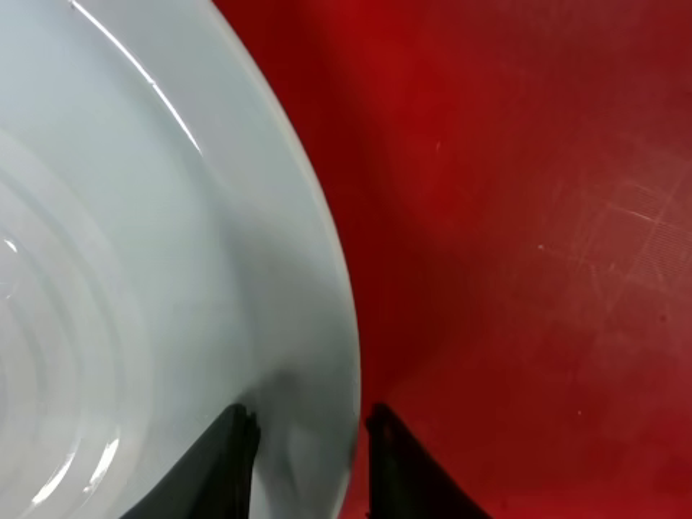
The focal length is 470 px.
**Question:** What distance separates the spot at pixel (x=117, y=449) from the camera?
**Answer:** I'd estimate 0.10 m.

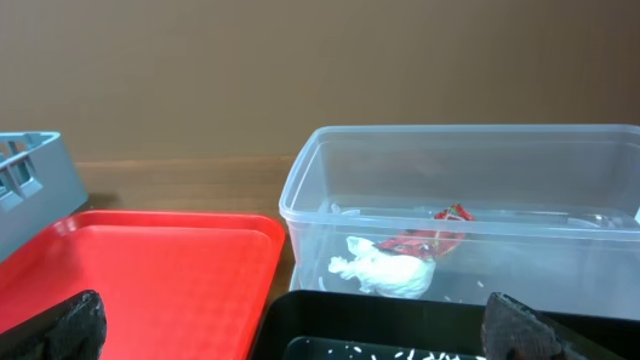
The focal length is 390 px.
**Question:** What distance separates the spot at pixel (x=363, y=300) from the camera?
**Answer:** I'd estimate 0.30 m.

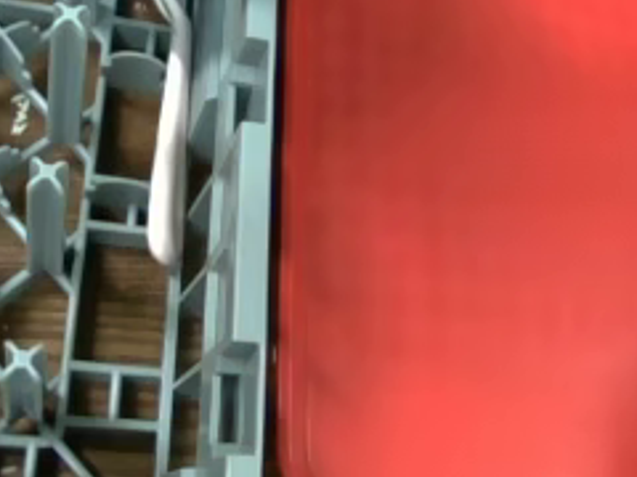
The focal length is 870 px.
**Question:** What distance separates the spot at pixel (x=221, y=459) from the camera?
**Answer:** I'd estimate 0.23 m.

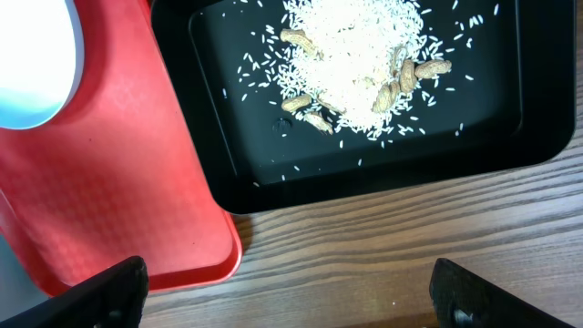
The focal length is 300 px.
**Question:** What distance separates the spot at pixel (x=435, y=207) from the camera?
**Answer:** I'd estimate 0.26 m.

